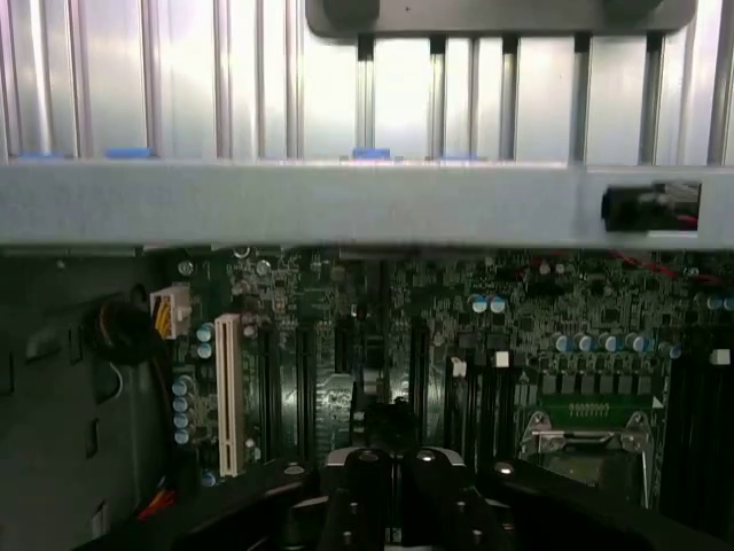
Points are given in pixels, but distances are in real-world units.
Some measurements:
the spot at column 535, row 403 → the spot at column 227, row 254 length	7 inches
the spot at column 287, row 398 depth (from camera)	10 inches
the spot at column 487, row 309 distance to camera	9 inches
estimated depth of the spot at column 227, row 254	9 inches
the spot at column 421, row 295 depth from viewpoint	10 inches
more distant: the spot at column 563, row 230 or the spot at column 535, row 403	the spot at column 535, row 403
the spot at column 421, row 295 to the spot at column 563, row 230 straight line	6 inches
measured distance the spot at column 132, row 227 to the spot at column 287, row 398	7 inches
